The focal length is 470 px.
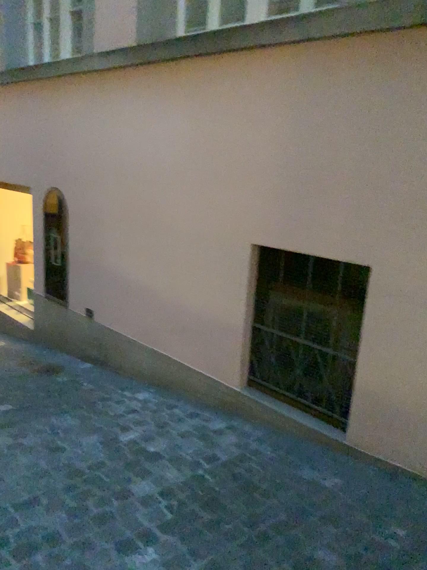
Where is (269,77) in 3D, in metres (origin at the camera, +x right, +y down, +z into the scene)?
(0.31, -1.10, 2.58)

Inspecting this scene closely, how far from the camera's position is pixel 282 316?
9.69ft

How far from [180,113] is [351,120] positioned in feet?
4.08

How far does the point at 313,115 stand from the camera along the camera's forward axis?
2.41 m

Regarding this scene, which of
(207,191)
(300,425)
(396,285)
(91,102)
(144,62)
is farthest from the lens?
(91,102)

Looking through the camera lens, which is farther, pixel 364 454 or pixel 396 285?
pixel 364 454

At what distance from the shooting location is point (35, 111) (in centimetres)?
442

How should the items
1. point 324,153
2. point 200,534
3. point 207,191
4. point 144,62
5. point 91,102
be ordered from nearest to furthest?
point 200,534, point 324,153, point 207,191, point 144,62, point 91,102

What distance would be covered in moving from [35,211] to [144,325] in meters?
1.89

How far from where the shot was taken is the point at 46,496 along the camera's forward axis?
7.26 feet

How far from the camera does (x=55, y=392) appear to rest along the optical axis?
138 inches

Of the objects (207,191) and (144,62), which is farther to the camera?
(144,62)

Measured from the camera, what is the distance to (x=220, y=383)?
3.13 m

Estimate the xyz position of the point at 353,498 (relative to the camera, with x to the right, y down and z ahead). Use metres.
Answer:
(0.63, 0.99, 2.12)

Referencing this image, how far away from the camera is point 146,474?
2367 millimetres

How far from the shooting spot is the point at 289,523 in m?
1.96

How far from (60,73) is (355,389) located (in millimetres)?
3459

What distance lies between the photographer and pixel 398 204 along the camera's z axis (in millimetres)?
2164

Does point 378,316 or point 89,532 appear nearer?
point 89,532

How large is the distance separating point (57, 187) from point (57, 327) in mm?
1353

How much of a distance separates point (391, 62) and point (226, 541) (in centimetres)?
216

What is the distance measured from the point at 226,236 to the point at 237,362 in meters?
0.81

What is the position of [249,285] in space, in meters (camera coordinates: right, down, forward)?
(0.22, 0.04, 2.88)
